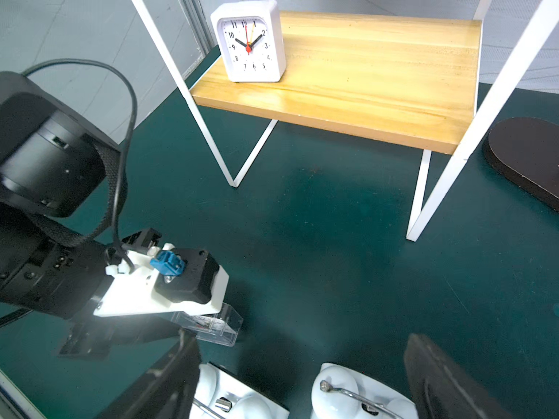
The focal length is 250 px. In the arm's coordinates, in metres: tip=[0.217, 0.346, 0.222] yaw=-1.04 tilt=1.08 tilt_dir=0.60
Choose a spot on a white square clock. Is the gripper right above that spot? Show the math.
White square clock: at (245, 22)
Going straight down, the gripper lands at: (319, 375)
Offset right in the picture ≈ -0.051 m
Offset up in the picture ≈ 0.253 m
Picture right, in the arm's axes = (cos(yaw), sin(yaw)) = (cos(-1.04), sin(-1.04)) = (0.506, -0.862)
Picture up, in the arm's axes = (-sin(yaw), cos(yaw)) = (0.862, 0.506)
Move = offset right * picture right + offset up * picture up = -0.051 * (0.506, -0.862) + 0.253 * (0.862, 0.506) = (0.192, 0.172) m
Goal = tip + move = (0.217, 0.346) + (0.192, 0.172) = (0.409, 0.518) m
Length of the move = sqrt(0.192^2 + 0.172^2) = 0.258 m
Lined up (within 0.02 m)? 0.258 >= 0.02, so no
